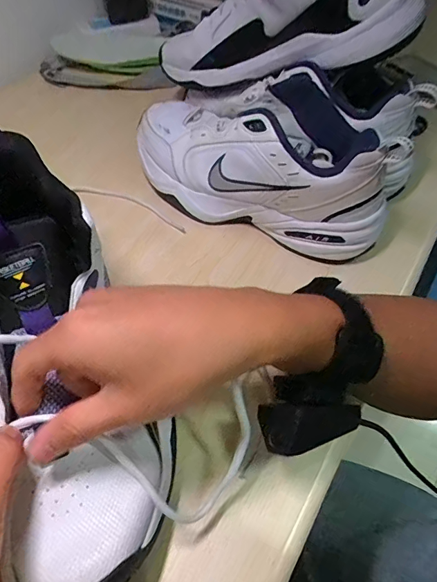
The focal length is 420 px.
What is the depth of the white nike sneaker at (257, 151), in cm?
41.6
